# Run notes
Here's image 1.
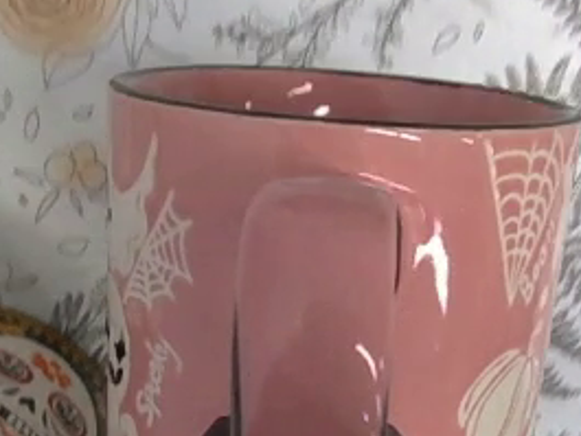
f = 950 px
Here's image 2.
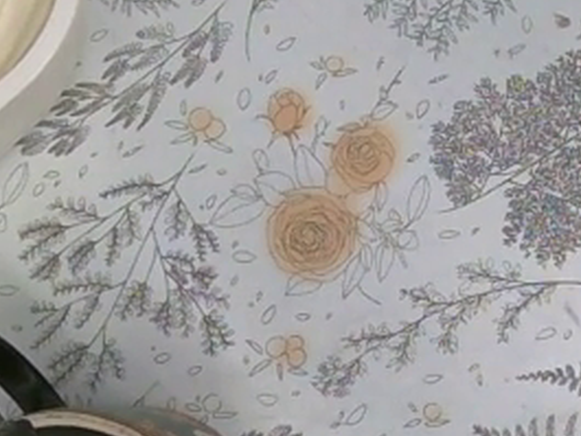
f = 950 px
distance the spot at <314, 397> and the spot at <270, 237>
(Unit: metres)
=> The vector from the spot at <314, 397> to the spot at <270, 237> has a length of 0.072 metres.
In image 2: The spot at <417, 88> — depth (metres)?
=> The spot at <417, 88> appears at a camera distance of 0.423 metres.
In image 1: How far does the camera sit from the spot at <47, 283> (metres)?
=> The distance between the lens and the spot at <47, 283> is 0.282 metres.
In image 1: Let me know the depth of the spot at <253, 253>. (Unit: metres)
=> The spot at <253, 253> is at a depth of 0.112 metres.
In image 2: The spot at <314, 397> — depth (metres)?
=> The estimated depth of the spot at <314, 397> from the camera is 0.400 metres.
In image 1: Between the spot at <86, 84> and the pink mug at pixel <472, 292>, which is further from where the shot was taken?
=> Of the pink mug at pixel <472, 292> and the spot at <86, 84>, the one farther from the camera is the spot at <86, 84>.
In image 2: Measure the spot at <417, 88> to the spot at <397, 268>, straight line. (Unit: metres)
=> A string stretched from the spot at <417, 88> to the spot at <397, 268> would measure 0.080 metres.
